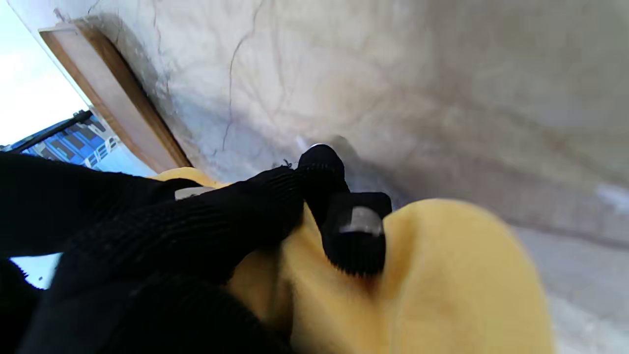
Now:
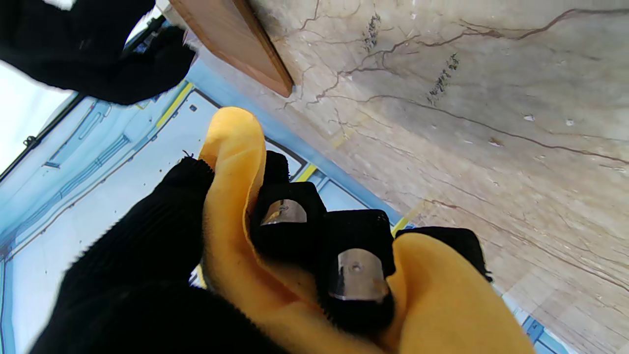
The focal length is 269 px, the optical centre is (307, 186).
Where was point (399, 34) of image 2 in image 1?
hidden
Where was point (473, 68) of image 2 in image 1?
hidden
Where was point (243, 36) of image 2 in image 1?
[159, 147]
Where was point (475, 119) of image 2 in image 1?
hidden
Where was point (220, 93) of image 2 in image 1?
hidden
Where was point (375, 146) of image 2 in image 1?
hidden
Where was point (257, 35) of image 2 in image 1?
[171, 151]
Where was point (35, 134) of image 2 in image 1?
out of view
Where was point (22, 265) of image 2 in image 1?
out of view
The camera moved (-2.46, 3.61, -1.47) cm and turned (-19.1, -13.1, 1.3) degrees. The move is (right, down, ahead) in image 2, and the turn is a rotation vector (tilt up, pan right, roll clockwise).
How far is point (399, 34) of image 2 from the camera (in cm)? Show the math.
Match in image 1: hidden, so can't triangulate
Estimated depth ≈ 15.4 cm
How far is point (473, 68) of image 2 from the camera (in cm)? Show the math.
Match in image 1: hidden, so can't triangulate
Estimated depth ≈ 13.4 cm
